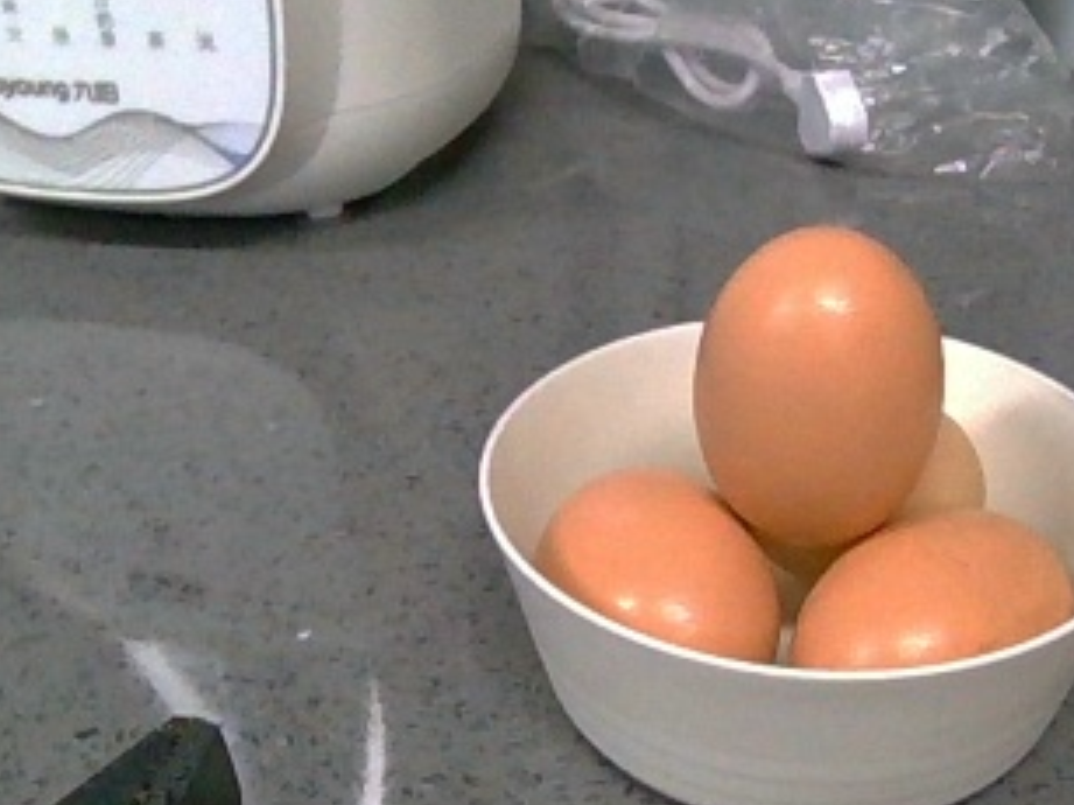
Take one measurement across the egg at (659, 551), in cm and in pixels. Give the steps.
Actual span ~ 4.3 cm
Opposite edges: (565, 505), (778, 611)
Apparent span = sqrt((778 - 565)**2 + (611 - 505)**2) = 238 px
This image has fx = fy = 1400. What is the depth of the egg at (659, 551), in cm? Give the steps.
Distance = focal length * actual span / apparent span = 1400 * 4.3 / 238 = 25.3 cm
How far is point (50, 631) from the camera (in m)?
0.285
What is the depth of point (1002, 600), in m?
0.229
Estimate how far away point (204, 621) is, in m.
0.288
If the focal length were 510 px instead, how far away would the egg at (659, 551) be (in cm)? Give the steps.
Distance = focal length * actual span / apparent span = 510 * 4.3 / 238 = 9.2 cm
